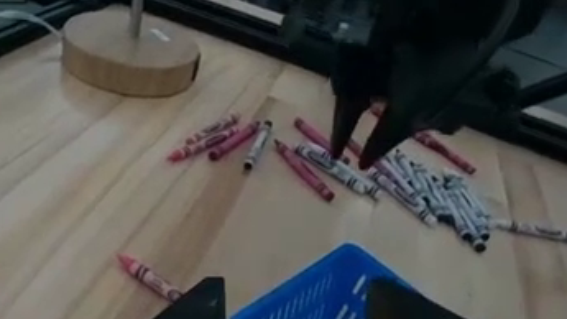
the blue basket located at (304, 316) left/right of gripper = Right
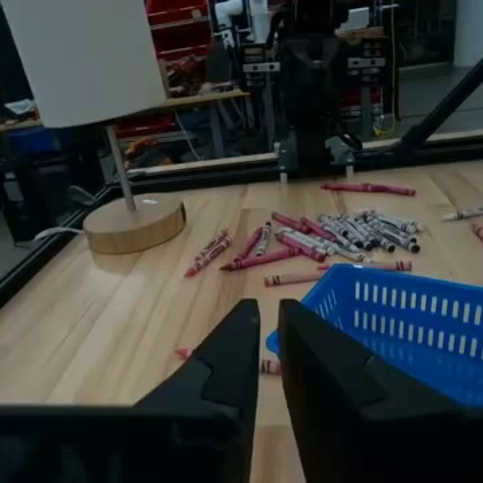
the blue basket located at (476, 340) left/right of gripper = Right
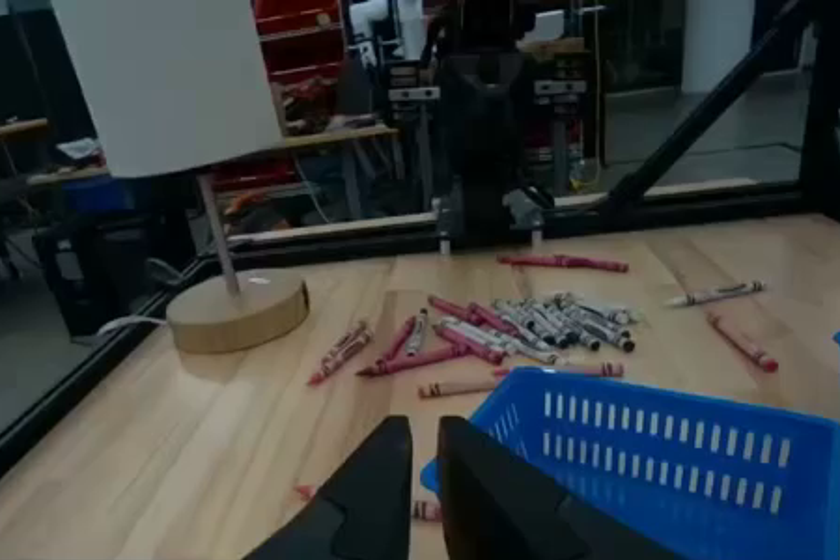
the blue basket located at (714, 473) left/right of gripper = Right
